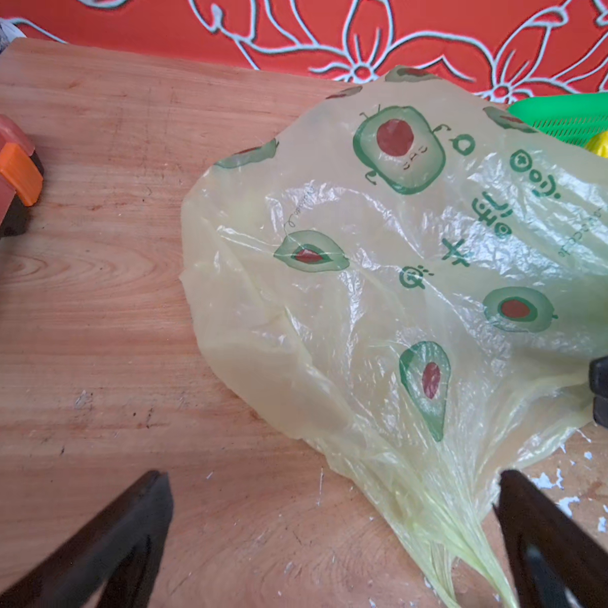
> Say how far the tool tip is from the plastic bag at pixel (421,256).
15.9 cm
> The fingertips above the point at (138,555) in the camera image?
yes
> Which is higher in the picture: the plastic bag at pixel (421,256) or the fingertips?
the plastic bag at pixel (421,256)
